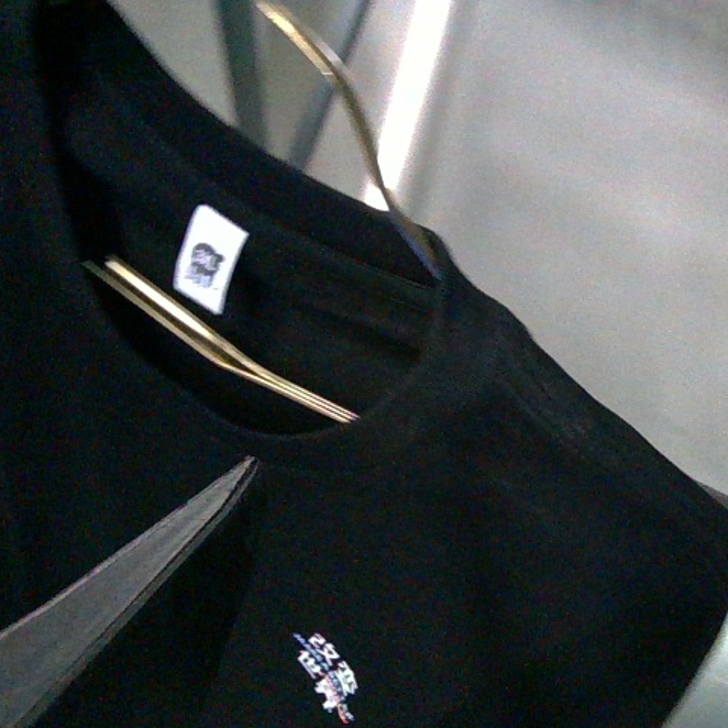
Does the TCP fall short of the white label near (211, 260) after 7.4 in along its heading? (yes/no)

no

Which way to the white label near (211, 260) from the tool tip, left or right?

left

